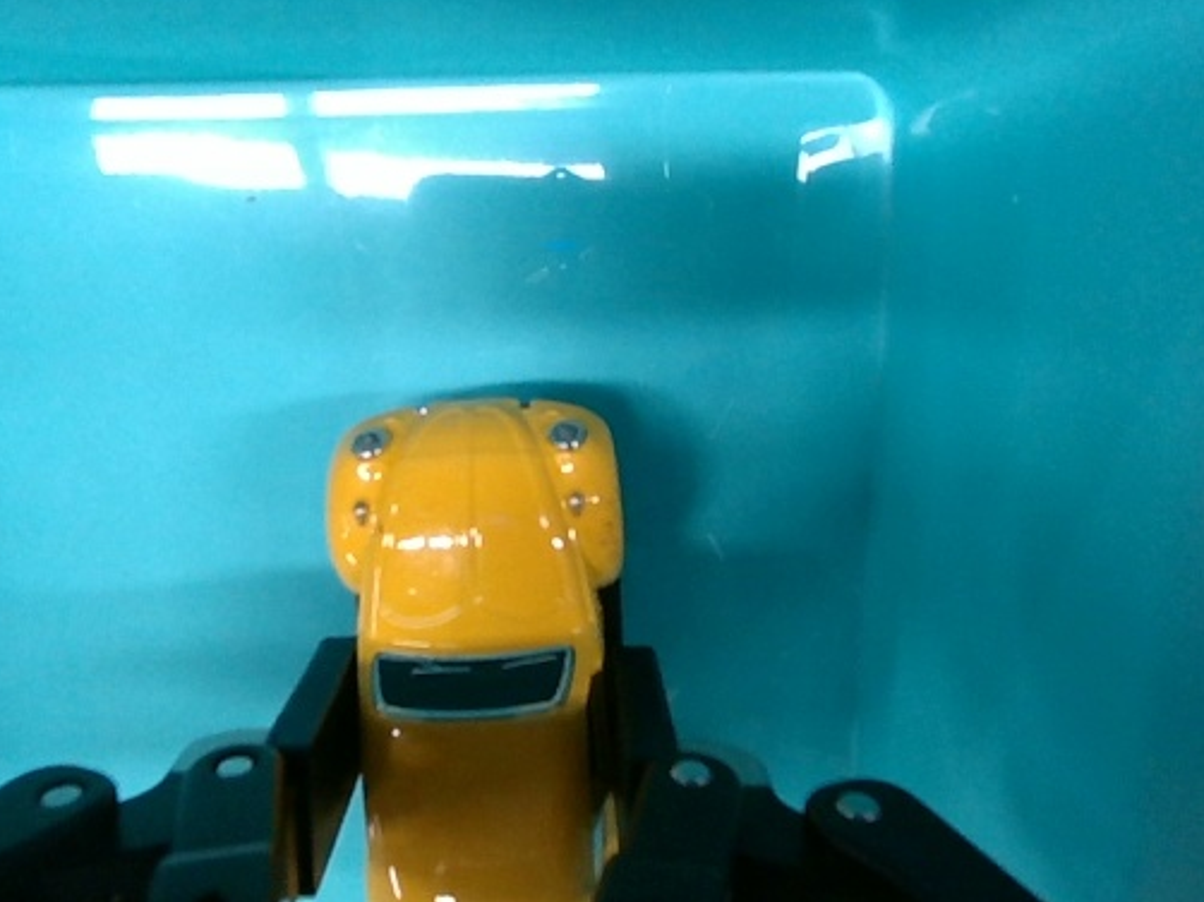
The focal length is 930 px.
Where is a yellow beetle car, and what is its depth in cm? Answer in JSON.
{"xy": [476, 512], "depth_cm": 14.4}
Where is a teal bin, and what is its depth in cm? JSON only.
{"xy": [843, 145], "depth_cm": 17.3}
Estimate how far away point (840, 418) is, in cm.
18.3
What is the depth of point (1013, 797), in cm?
14.0
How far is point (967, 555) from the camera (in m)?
0.153
